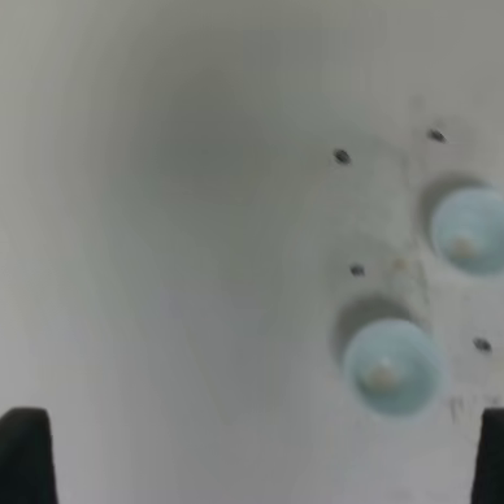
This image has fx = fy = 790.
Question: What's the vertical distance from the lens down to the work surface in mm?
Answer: 481 mm

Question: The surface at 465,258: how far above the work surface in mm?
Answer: 16 mm

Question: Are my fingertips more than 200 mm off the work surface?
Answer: Yes

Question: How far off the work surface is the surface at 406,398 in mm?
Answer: 19 mm

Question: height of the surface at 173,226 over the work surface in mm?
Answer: 0 mm

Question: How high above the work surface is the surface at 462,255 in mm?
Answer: 17 mm

